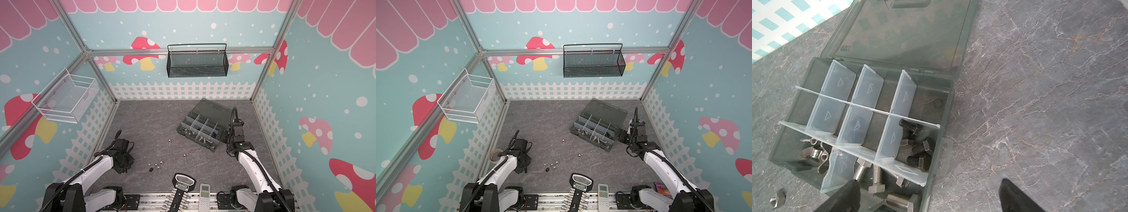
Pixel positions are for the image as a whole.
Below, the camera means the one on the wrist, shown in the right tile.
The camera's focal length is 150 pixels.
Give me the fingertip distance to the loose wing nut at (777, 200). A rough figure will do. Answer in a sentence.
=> The straight-line distance between the gripper tips and the loose wing nut at (777, 200) is 37 centimetres.
